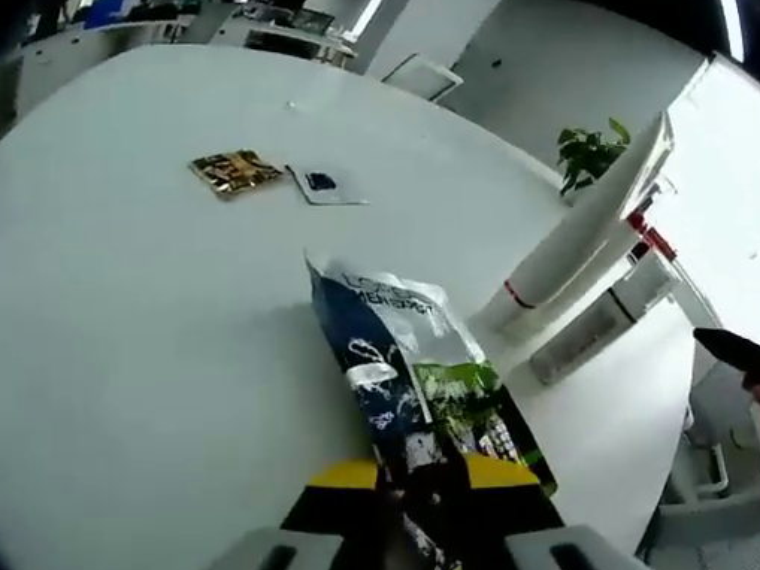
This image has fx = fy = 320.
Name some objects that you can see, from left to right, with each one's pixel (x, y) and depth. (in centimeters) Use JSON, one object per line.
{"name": "gold snack packet", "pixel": [230, 175], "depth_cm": 18.8}
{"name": "white cylindrical bottle", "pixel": [581, 235], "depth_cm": 16.6}
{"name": "green potted plant", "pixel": [586, 155], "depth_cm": 78.5}
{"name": "white cylindrical bottle", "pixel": [624, 303], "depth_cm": 16.2}

